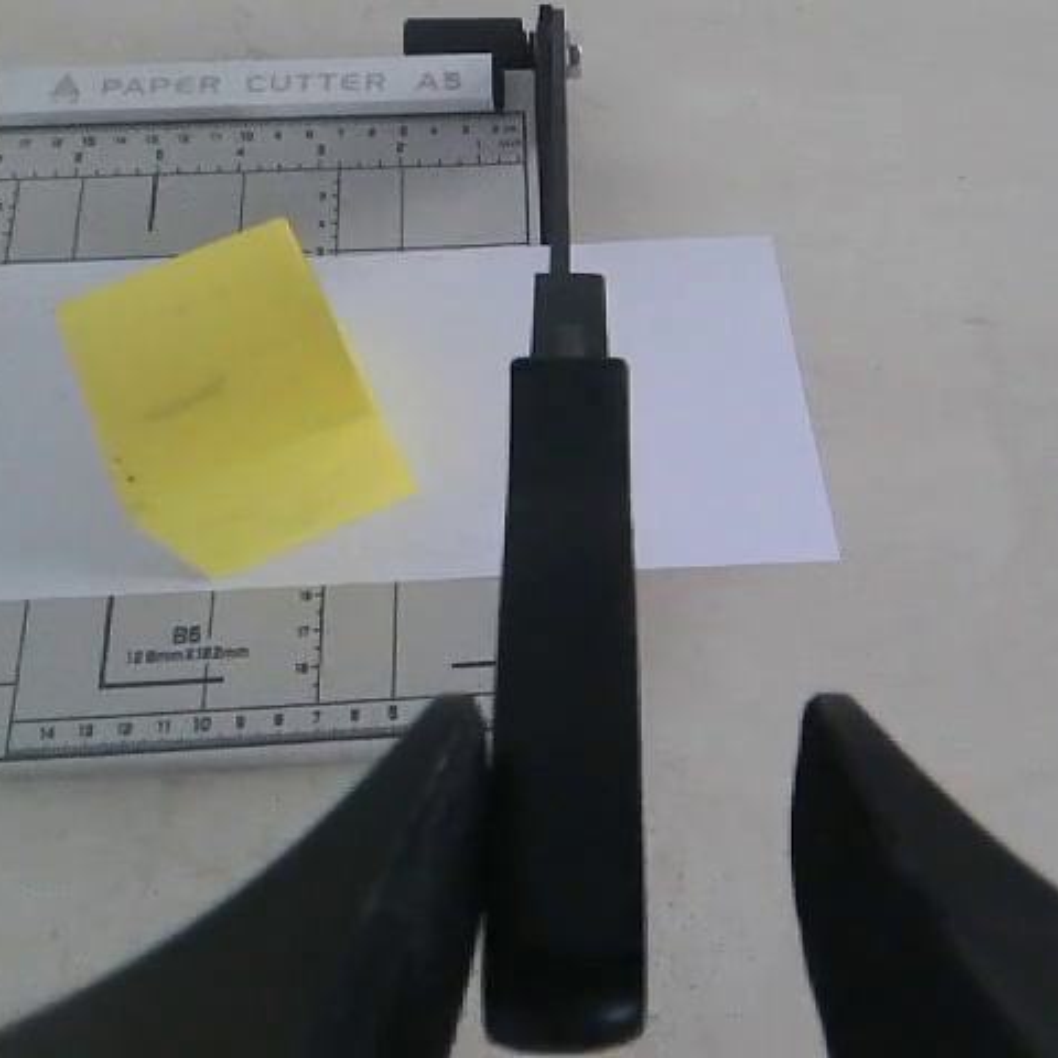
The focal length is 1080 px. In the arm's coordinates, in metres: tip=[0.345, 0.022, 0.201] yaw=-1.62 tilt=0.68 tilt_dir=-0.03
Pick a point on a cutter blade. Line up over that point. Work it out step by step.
Cutter blade: at (567, 662)
Spot straight below the gripper: (645, 772)
Offset right in the image ≈ -0.010 m
Offset up in the image ≈ 0.013 m
Image right, in the arm's axes = (cos(yaw), sin(yaw)) = (cos(-1.62), sin(-1.62)) = (-0.049, -0.999)
Image up, in the arm's axes = (-sin(yaw), cos(yaw)) = (0.999, -0.049)
Move = offset right × image right + offset up × image up = -0.010 × (-0.049, -0.999) + 0.013 × (0.999, -0.049) = (0.013, 0.009) m
Target = tip + move = (0.345, 0.022) + (0.013, 0.009) = (0.358, 0.031) m
Length of the move = √(0.013² + 0.009²) = 0.016 m
Already lined up (within 0.02 m)? 0.016 < 0.02, so yes
